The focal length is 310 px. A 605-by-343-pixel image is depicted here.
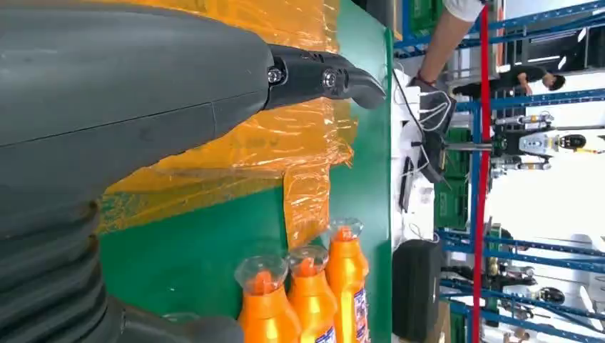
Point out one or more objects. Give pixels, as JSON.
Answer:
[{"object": "crinkled sheet", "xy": [285, 136]}]

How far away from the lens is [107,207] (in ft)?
0.840

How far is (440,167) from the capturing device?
42.10 inches

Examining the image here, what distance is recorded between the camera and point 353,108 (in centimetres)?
63.5

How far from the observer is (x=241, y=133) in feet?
1.232

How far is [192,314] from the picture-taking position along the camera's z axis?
0.327 meters
